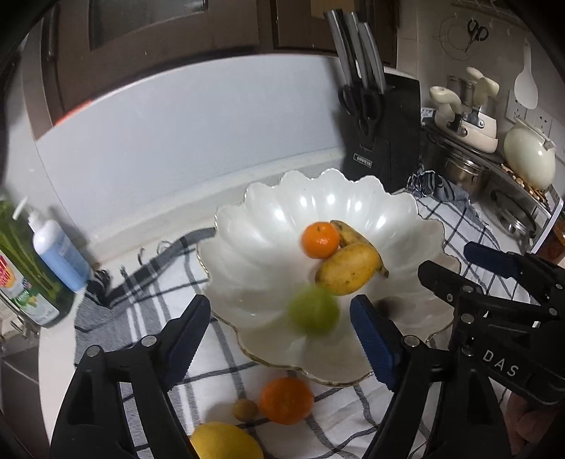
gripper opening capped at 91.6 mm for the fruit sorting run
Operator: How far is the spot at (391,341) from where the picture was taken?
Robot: 6.6cm
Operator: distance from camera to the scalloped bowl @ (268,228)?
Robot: 29.7cm
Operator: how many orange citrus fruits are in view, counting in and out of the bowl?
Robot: two
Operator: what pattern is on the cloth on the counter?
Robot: dark plaid stripes on white
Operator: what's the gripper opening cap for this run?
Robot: 91.6 mm
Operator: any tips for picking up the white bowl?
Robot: Take the fruit out first and lift it gently with support, since the wavy rim could chip.
